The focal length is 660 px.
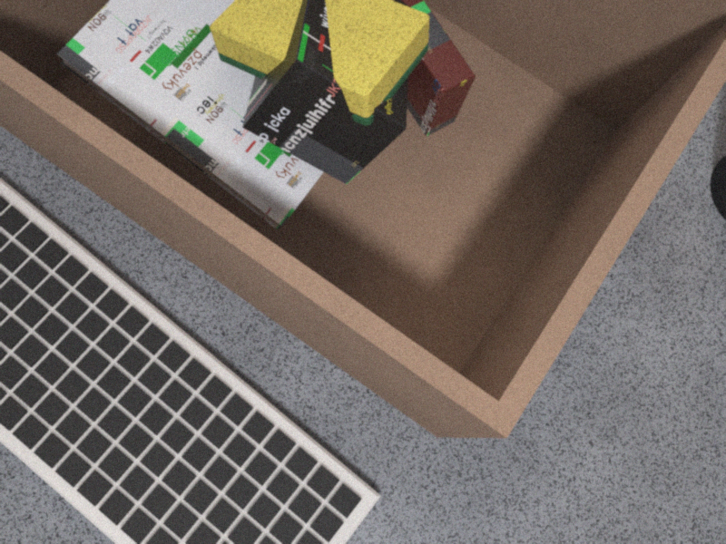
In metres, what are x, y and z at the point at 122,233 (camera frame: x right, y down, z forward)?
(-0.178, -0.028, 0.490)

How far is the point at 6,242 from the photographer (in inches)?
18.37

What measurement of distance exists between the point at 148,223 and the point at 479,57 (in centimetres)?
29.8

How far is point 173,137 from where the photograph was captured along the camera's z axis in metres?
0.421

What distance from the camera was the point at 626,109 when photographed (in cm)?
51.3

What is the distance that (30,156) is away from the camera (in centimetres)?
49.8

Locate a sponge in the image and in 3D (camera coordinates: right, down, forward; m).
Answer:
(357, 39), at (-0.003, -0.137, 0.389)

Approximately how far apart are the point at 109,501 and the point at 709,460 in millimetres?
422

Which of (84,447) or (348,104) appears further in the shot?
(84,447)

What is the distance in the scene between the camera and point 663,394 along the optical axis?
495 millimetres

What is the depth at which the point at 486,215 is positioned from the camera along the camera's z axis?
51.4 cm

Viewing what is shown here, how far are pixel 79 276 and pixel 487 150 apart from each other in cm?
32.0

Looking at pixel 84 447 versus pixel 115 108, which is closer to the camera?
pixel 84 447

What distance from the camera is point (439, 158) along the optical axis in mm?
522

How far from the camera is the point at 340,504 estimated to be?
1.446 ft

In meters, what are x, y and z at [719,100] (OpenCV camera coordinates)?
(0.301, -0.145, 0.560)

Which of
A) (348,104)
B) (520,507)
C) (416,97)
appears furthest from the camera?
(416,97)

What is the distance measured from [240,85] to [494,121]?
21.0cm
